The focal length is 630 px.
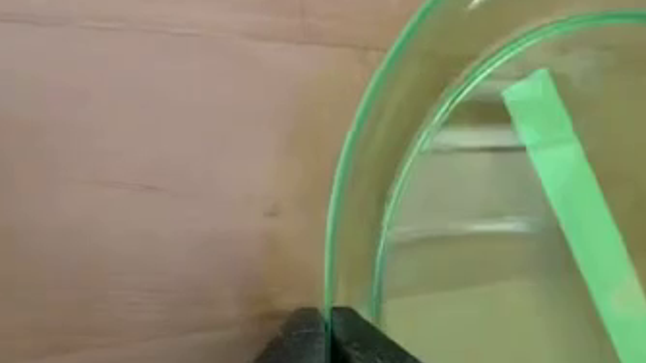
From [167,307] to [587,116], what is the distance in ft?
0.363

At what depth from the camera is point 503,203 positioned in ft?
0.457

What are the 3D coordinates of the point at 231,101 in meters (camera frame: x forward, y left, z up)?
(0.102, 0.015, 0.013)

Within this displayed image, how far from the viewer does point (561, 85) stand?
151 mm

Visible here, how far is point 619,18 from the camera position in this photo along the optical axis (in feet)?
0.533

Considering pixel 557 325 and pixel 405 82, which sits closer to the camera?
pixel 405 82

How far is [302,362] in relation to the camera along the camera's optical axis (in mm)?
82

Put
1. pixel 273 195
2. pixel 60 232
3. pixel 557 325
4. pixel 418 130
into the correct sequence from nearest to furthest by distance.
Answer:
pixel 60 232 < pixel 273 195 < pixel 418 130 < pixel 557 325

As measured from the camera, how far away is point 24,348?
3.27 inches

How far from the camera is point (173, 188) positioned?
96mm

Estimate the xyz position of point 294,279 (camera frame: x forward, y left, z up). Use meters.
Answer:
(0.109, 0.005, -0.017)

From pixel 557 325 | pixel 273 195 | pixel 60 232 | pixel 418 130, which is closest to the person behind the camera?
pixel 60 232

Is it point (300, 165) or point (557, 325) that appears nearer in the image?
point (300, 165)

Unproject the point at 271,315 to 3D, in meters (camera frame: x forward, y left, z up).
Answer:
(0.106, 0.009, -0.023)

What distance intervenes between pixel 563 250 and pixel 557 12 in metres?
0.054

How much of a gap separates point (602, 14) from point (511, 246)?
0.062 m

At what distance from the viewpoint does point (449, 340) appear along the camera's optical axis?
0.129 meters

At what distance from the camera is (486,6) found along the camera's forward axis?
5.46 inches

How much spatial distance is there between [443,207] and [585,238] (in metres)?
0.045

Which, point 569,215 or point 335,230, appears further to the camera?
point 569,215

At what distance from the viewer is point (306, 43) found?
11.1 centimetres

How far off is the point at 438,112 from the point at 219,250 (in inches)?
2.18
